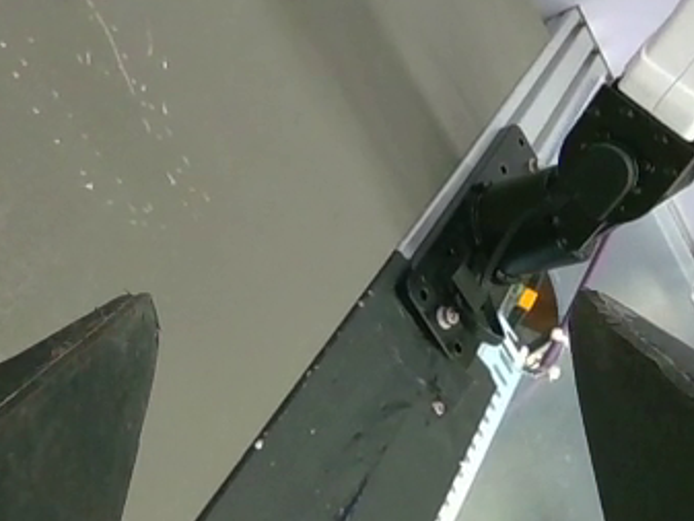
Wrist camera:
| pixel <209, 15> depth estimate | 396 millimeters |
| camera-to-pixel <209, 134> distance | 381 millimeters |
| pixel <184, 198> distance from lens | 363 millimeters |
